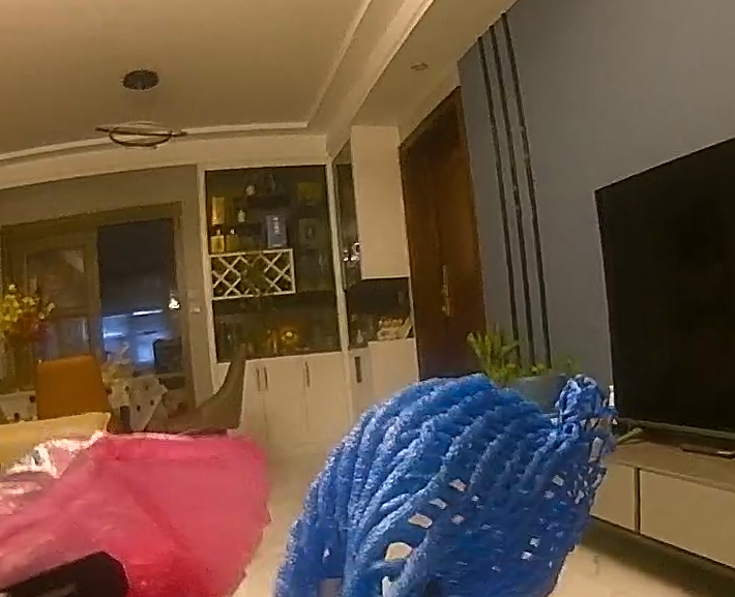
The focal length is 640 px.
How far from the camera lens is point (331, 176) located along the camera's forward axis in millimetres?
5147

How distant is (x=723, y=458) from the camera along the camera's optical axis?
1543 mm

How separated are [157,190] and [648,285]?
4.104 m

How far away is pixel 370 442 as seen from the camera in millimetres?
139

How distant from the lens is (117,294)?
4.885 m

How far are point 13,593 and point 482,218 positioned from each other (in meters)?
3.411

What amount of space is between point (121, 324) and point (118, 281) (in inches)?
13.72

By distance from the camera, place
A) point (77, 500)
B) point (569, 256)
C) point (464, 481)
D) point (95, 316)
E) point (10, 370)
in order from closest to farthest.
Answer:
1. point (464, 481)
2. point (77, 500)
3. point (569, 256)
4. point (10, 370)
5. point (95, 316)

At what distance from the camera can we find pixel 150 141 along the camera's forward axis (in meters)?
3.919

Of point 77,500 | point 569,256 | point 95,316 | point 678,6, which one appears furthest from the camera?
point 95,316

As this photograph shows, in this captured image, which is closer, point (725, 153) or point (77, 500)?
point (77, 500)

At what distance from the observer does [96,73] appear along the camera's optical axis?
356.5cm

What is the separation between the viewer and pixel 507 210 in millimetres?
3149

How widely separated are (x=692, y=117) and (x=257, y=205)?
3795mm

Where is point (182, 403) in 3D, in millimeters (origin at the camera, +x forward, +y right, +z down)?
(4809, -1444, 776)

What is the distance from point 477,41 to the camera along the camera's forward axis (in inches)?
131.34

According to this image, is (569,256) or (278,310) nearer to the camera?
(569,256)

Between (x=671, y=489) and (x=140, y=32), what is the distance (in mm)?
3341

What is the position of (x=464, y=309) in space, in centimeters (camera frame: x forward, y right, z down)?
(386.3, 58.3, 6.2)

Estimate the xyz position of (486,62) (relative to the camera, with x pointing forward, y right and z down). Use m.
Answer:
(3.261, 0.614, -1.297)

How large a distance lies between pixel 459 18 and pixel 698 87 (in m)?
1.612

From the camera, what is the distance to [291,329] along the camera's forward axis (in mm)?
5055

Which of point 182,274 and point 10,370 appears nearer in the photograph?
point 10,370
